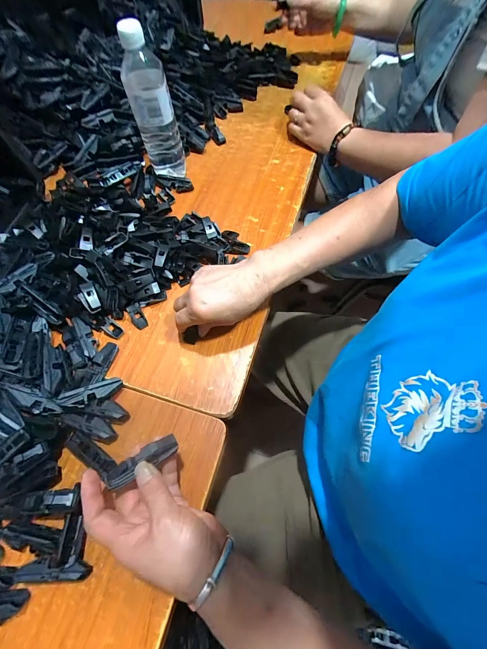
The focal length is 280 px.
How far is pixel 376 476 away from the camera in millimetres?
216

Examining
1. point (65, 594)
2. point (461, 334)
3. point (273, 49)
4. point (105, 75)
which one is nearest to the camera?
point (461, 334)

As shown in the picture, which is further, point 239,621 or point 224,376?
point 224,376

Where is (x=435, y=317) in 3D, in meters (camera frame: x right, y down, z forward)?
(0.147, -0.006, 0.214)

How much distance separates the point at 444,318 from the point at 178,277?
35.5 centimetres

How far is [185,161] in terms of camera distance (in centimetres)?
57.2

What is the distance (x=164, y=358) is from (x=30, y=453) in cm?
18.1

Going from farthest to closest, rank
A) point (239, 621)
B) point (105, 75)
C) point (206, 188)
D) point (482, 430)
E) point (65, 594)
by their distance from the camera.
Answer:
point (105, 75), point (206, 188), point (65, 594), point (239, 621), point (482, 430)

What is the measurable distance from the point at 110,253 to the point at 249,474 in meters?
0.436

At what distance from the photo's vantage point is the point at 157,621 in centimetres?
28.0

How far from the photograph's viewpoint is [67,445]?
342 mm

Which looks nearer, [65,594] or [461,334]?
[461,334]

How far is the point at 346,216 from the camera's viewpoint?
0.339m

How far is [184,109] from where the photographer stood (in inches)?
24.34

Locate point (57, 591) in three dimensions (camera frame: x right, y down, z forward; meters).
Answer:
(-0.195, 0.280, 0.293)

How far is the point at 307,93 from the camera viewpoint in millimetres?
536

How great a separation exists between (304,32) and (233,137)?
36.5 centimetres

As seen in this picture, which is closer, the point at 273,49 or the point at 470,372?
the point at 470,372

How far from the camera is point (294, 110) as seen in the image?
553 mm

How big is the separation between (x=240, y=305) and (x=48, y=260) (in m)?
0.336

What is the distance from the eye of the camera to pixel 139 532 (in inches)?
9.70

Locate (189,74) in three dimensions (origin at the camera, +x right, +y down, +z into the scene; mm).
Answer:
(-125, -581, 651)

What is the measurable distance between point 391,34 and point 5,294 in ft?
3.631
